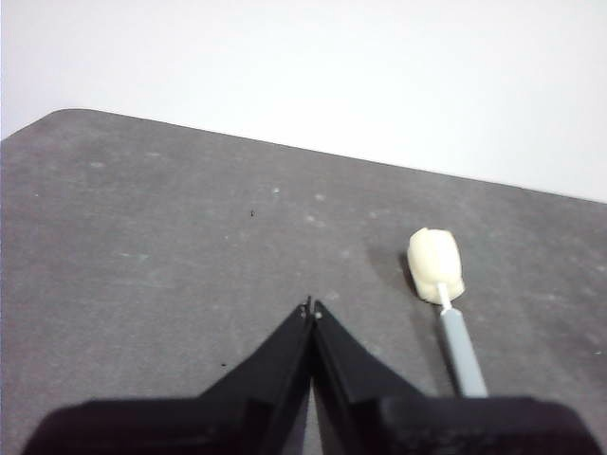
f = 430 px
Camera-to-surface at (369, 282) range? 475 millimetres
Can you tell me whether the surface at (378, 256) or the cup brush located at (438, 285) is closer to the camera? the cup brush located at (438, 285)
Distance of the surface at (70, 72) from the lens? 727 millimetres
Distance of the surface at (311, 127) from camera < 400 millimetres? no
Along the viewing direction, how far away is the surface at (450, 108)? 771 millimetres
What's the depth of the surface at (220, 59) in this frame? 722 millimetres
